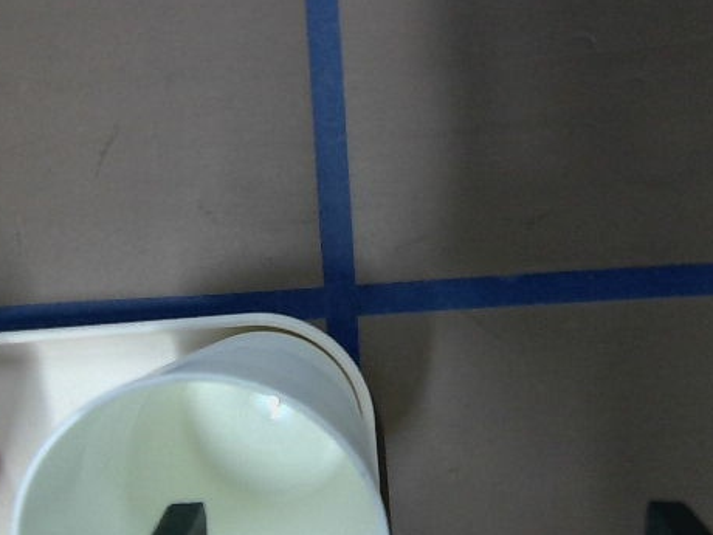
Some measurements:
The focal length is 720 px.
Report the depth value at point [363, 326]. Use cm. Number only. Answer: 22.7
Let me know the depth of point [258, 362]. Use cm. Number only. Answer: 18.1
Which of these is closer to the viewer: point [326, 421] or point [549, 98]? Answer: point [326, 421]
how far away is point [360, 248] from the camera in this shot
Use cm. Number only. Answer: 22.3
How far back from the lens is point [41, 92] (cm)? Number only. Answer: 22.1
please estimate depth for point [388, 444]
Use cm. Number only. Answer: 23.2
